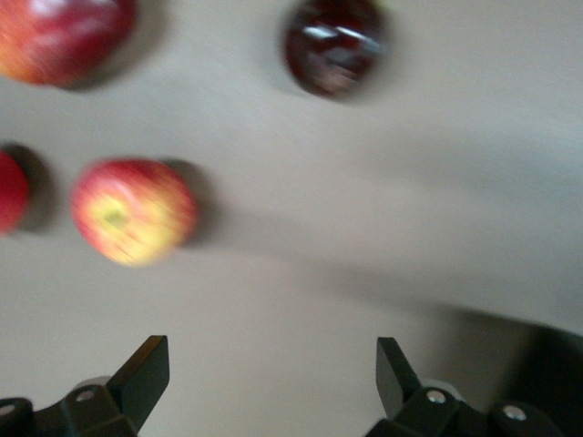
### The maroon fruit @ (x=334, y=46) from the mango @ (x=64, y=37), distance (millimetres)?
171mm

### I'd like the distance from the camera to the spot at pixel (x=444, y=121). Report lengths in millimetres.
239mm

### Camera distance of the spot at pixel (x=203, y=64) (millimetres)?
256mm

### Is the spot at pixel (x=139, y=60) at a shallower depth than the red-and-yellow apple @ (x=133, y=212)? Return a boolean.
false

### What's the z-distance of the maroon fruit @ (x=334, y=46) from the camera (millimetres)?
196mm

